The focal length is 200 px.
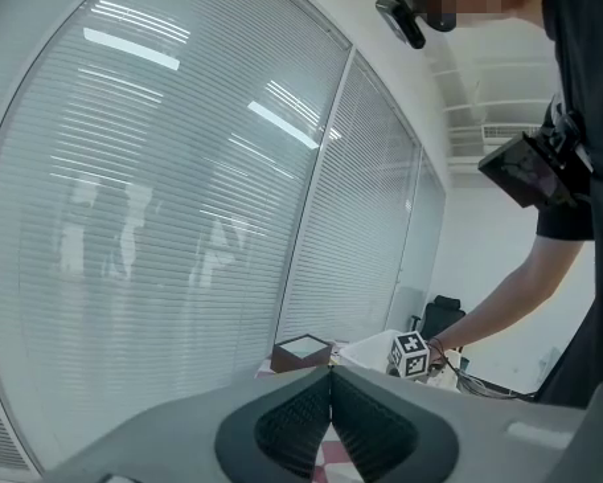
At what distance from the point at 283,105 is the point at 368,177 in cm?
63.9

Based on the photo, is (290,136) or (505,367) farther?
(505,367)

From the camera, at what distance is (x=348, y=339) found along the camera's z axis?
3.974 ft

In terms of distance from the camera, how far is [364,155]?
3.676 feet

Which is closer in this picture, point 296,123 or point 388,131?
point 296,123

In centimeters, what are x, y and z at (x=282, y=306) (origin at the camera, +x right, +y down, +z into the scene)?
(-8.9, 28.2, 84.9)

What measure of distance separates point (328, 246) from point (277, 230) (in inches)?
11.83

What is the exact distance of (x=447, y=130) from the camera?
2.07 m

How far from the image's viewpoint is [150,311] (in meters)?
0.57

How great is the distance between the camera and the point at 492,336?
5.115 feet

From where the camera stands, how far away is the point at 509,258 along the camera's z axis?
5.385 ft

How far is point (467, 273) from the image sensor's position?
78.70 inches

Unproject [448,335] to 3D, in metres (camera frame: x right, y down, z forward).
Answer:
(0.327, 0.205, 0.340)

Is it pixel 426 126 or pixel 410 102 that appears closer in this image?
pixel 410 102

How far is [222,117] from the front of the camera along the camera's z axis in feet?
2.13

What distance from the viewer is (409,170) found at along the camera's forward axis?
59.34 inches

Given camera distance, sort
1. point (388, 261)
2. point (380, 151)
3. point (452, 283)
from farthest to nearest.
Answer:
point (452, 283)
point (388, 261)
point (380, 151)

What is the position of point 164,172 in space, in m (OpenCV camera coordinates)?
(-0.427, -0.220, 0.572)

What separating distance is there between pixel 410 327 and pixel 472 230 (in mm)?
1542

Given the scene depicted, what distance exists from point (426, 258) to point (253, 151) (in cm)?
213.8

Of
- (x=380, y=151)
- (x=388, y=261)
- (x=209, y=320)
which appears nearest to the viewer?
(x=209, y=320)

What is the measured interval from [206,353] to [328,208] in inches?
32.81

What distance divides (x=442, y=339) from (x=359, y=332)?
1.03 metres
